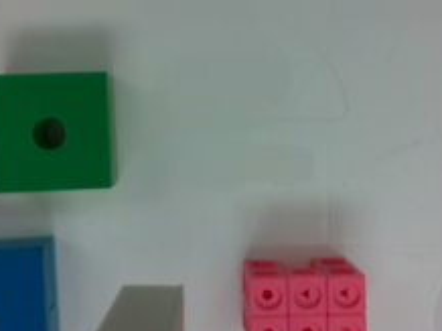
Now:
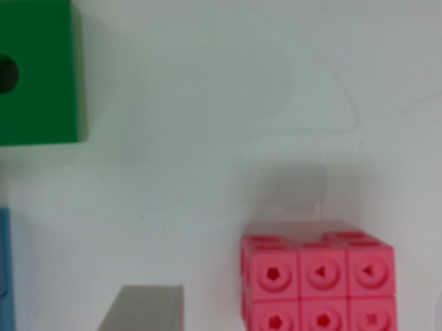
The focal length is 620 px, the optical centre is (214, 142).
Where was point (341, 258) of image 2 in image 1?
[322, 283]
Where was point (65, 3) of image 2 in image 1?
[102, 75]
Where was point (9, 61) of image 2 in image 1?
[56, 122]
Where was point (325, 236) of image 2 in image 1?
[312, 262]
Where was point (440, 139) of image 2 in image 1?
[410, 181]
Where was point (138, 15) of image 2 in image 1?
[160, 79]
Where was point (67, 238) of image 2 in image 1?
[101, 261]
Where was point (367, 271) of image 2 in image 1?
[344, 293]
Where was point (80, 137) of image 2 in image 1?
[113, 182]
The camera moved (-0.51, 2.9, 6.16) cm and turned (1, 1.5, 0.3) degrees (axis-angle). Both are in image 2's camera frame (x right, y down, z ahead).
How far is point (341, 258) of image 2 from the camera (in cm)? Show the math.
In image 1: (322, 283)
Lens distortion: small
Without the rotation = (322, 283) rotated by (-1, -1.5, -0.3) degrees = (307, 293)
Parallax in y = 293 − 258 = 35 px
Pixels from centre = 293 − 142 = 151 px
Depth = (focal length × move down − pixels from centre × move ahead) ÷ parallax = (620 × 2.9 − 151 × 6.16) ÷ 35 = (1798 − 930.16) ÷ 35 = 867.84 ÷ 35 = 24.8 cm
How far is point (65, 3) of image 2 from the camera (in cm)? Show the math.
In image 1: (102, 75)
Lens distortion: small
Without the rotation = (102, 75) rotated by (-1, -1.5, -0.3) degrees = (85, 86)
Parallax in y = 86 − 3 = 83 px
Pixels from centre = 86 − 142 = -56 px
Depth = (focal length × move down − pixels from centre × move ahead) ÷ parallax = (620 × 2.9 − (-56) × 6.16) ÷ 83 = (1798 − (-344.96)) ÷ 83 = 2142.96 ÷ 83 = 25.8 cm
